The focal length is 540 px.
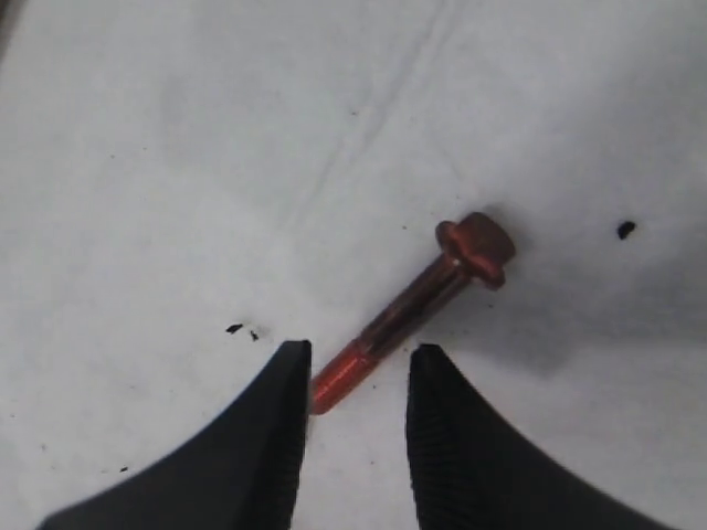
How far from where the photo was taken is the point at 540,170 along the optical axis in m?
0.131

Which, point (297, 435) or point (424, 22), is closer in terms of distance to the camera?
point (297, 435)

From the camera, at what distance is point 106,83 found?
17.6 cm

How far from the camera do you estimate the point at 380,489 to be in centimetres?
15.8

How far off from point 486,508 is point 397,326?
76mm

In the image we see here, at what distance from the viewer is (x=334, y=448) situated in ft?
0.533

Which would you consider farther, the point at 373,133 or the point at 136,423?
the point at 136,423

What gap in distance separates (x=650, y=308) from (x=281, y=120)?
107mm

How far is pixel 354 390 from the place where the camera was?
157 mm

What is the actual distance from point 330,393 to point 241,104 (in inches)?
3.46

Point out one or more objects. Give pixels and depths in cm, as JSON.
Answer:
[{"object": "copper bolt", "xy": [419, 298], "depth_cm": 13.5}]

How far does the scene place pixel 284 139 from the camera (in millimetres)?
156

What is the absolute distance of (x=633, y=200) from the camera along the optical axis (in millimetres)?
125

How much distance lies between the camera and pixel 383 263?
149mm

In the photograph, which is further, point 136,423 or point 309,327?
point 136,423

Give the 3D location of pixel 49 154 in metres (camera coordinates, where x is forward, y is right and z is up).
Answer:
(0.189, -0.108, 0.030)

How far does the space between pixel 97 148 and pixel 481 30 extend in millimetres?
128

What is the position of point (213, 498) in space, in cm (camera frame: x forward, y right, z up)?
(6.5, -1.8, -3.1)
